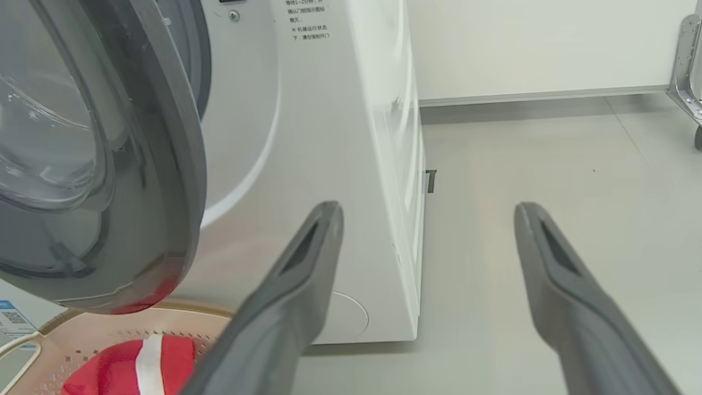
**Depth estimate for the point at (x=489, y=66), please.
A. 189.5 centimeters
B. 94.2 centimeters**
B

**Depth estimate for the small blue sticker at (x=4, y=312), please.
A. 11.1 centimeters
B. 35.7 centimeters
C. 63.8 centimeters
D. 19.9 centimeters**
C

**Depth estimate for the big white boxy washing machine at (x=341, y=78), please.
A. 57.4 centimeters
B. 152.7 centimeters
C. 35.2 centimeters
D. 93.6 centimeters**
C

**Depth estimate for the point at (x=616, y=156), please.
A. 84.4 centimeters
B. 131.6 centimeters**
A

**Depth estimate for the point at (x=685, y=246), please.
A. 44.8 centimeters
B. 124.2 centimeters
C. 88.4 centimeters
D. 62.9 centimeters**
D

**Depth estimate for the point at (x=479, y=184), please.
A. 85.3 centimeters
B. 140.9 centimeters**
A

